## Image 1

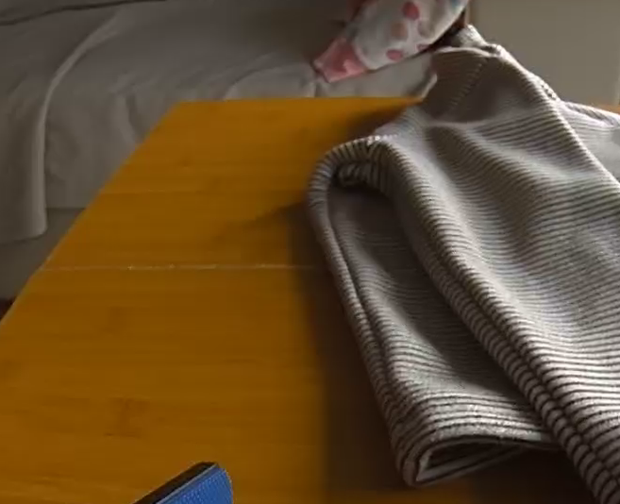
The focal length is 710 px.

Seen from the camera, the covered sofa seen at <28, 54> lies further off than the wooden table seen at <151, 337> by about 85.0 cm.
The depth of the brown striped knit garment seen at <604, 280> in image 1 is 27.1 cm.
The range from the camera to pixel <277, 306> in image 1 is 31.7 cm.
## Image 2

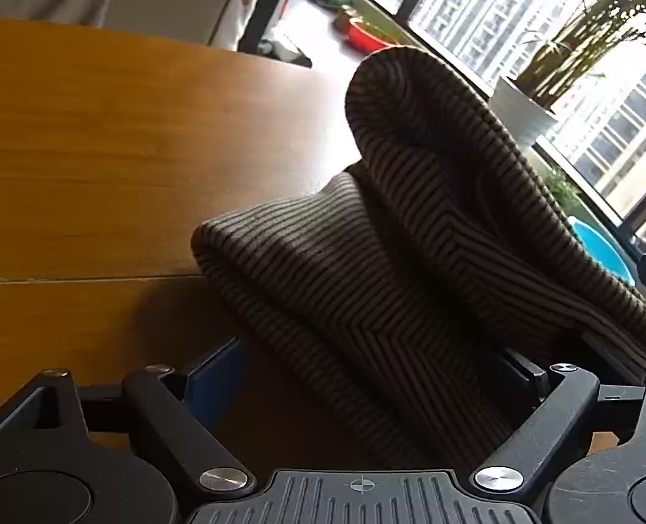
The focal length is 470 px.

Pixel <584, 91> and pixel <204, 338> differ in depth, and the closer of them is pixel <204, 338>.
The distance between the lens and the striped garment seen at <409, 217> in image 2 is 17.2 cm.
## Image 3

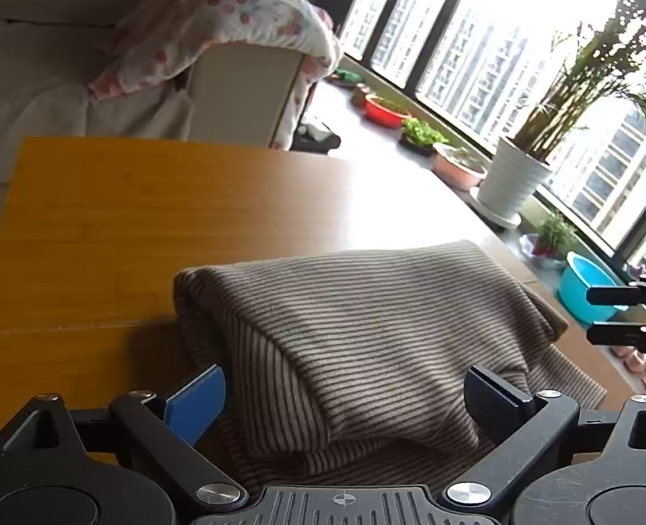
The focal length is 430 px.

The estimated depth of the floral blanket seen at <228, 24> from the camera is 68.1 cm.
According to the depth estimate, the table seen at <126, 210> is 33.2 cm from the camera.
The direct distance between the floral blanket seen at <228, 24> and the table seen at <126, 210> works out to 52.7 cm.
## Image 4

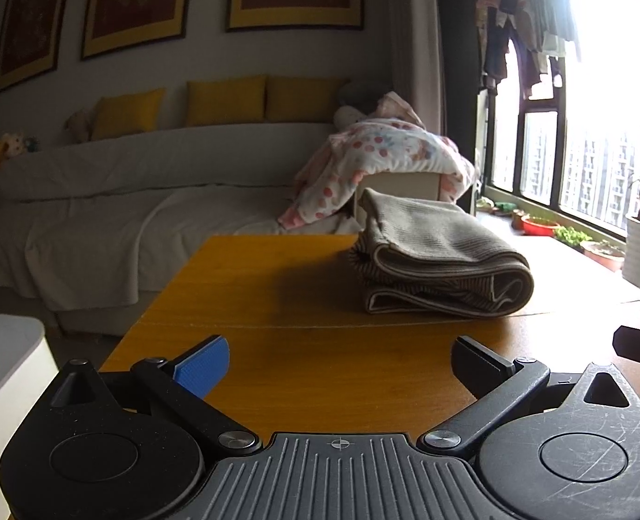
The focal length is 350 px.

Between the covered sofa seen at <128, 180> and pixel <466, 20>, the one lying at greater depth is the covered sofa seen at <128, 180>.
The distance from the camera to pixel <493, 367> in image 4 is 9.8 cm.
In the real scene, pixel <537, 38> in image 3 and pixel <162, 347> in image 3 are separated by 276.2 cm, point to point.
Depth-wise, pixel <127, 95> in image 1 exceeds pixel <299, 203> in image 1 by 59.0 cm.
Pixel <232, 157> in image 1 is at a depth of 47.4 cm.
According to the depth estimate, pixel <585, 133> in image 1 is 41.4 cm from the camera.
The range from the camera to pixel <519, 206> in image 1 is 32.8 cm.
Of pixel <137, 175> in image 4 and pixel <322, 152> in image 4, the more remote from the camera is pixel <137, 175> in image 4.
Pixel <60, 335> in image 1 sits 30.8 cm from the camera.
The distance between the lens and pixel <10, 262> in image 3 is 24.3 cm.
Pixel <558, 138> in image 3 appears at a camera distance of 178.4 cm.
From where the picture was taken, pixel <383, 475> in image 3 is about 20.1 cm away.
